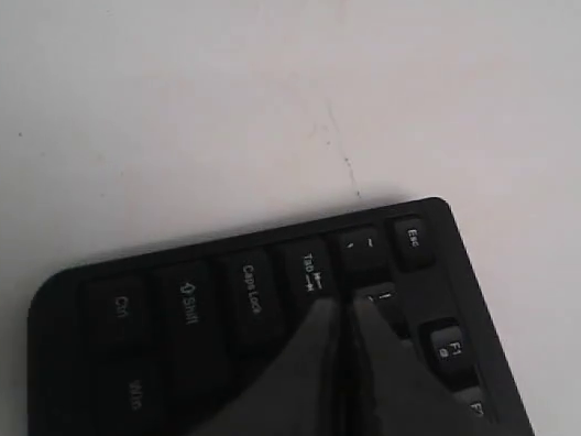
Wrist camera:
[request] What's the remaining forward stroke to the keyboard located at (145, 342)?
[reply] 0.033m
[request] Need the left-right offset of the keyboard located at (145, 342) wrt the fingertips.
[reply] 0.055m to the left
